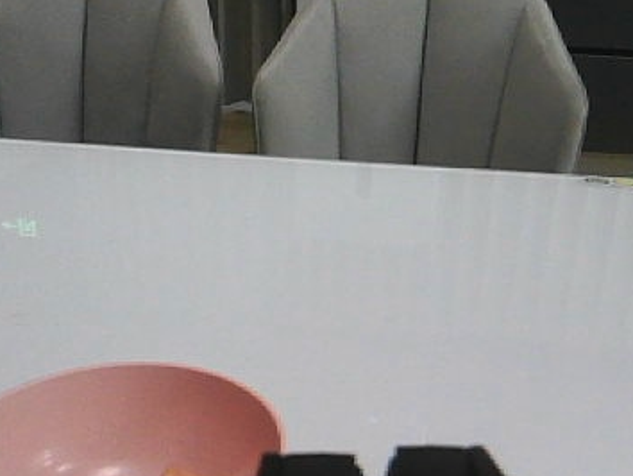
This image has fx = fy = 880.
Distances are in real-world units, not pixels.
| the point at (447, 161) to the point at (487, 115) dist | 9 cm |
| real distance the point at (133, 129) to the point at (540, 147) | 63 cm |
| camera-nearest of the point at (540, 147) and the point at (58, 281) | the point at (58, 281) |
